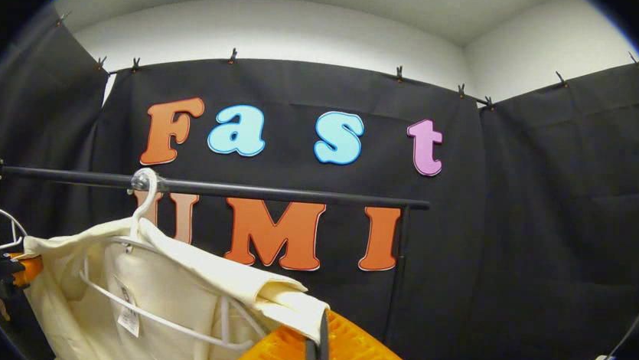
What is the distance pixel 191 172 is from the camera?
0.942 metres

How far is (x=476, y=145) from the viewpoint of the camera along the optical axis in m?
1.123

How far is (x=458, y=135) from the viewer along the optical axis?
110.8 cm

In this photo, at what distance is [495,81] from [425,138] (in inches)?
36.66

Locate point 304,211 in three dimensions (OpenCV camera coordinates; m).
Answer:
(-0.056, 0.139, 0.939)

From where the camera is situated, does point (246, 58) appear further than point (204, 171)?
Yes

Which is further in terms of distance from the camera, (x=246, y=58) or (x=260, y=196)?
(x=246, y=58)

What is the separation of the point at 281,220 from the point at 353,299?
1.609 ft

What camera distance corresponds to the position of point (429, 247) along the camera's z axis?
3.231 ft

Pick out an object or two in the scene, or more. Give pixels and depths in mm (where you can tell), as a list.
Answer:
- rail [282, 193]: 350 mm
- hanger [161, 315]

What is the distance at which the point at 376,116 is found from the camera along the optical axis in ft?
3.491

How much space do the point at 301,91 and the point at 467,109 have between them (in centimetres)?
92.2

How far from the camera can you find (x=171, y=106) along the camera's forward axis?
99.6cm

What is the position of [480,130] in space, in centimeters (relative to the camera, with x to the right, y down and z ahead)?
(90.8, -33.6, 114.9)

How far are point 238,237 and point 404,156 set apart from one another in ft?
2.626

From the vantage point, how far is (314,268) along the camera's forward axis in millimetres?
911

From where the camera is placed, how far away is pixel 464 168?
1.079 m

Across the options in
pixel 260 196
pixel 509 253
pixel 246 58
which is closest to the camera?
pixel 260 196
